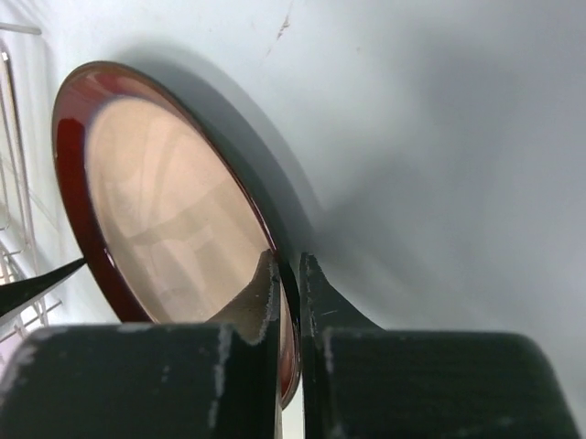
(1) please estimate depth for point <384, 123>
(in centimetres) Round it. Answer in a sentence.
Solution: The distance from the camera to point <384, 123> is 11 cm.
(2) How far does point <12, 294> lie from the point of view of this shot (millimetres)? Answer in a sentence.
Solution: The depth of point <12, 294> is 202 mm.
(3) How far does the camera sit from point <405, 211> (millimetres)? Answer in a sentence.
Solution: Point <405, 211> is at a depth of 117 mm.
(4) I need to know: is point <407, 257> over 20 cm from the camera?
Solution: no
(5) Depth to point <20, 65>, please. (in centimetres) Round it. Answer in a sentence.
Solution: Measured from the camera, point <20, 65> is 24 cm away.
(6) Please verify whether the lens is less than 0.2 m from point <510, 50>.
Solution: yes
